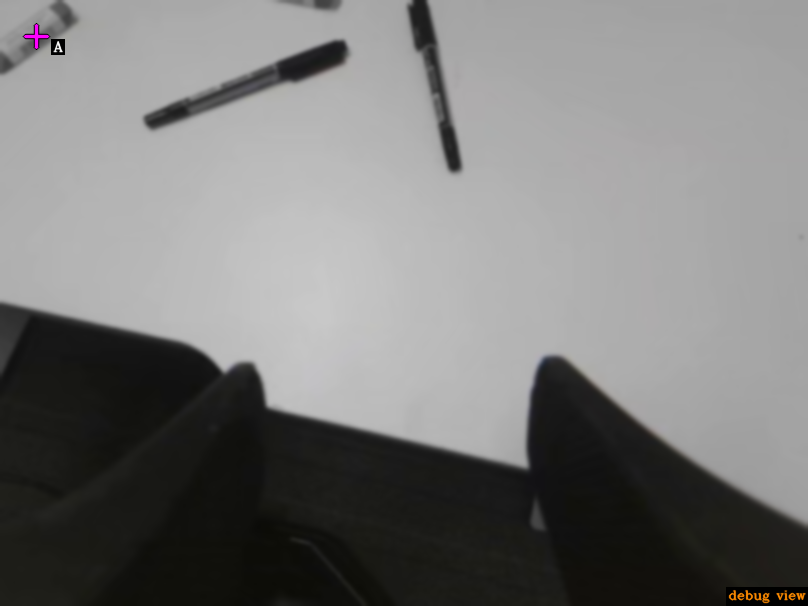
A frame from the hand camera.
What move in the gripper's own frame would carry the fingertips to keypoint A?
0.240m left, 0.049m up and 0.360m forward in the gripper frame.
